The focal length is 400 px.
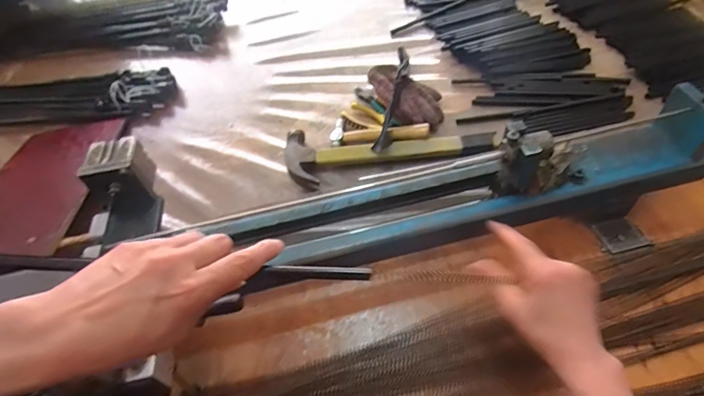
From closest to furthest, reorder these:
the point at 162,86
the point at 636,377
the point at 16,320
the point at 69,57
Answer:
the point at 16,320 → the point at 636,377 → the point at 162,86 → the point at 69,57

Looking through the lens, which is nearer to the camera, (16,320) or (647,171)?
(16,320)

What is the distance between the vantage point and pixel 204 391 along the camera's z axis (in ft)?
1.455

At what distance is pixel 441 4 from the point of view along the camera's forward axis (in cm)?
93.9

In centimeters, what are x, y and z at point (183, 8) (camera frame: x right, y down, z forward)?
(-39.1, -44.1, 100.0)

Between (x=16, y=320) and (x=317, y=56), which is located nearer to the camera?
(x=16, y=320)

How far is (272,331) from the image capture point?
49.0 cm

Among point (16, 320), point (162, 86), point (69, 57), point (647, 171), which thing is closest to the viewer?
point (16, 320)

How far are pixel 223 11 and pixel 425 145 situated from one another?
683 mm

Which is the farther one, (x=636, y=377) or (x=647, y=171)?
(x=647, y=171)

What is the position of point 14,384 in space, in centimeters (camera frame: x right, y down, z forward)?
(-18.0, 10.1, 22.6)

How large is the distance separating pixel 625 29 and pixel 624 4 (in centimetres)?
9.1

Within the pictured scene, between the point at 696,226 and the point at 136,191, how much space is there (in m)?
0.688

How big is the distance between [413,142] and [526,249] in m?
0.304

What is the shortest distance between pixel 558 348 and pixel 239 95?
72.8cm

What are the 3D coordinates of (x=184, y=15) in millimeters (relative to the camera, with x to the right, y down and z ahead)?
(-384, -424, 992)

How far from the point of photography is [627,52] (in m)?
0.736

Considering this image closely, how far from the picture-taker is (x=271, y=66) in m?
0.889

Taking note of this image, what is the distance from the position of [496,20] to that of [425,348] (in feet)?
2.348

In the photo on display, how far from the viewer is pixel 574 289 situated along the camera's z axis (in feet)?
1.091

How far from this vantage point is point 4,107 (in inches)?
35.01

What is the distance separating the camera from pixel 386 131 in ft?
2.090

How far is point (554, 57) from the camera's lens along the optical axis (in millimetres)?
736
